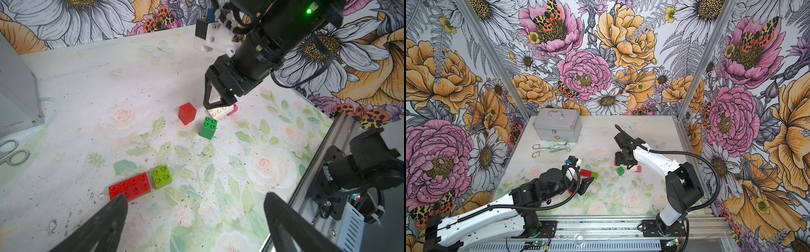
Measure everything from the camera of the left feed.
What about the lime brick at (162, 176), within 13 cm of the jaw tips? Yes or no?
Answer:
no
What is the remaining forward travel for the fingers to reach the long red brick at (131, 185)?
Answer:
about 11.1 cm
In order to align with the long red brick at (131, 185), should the arm translate left or right?
Answer:
left
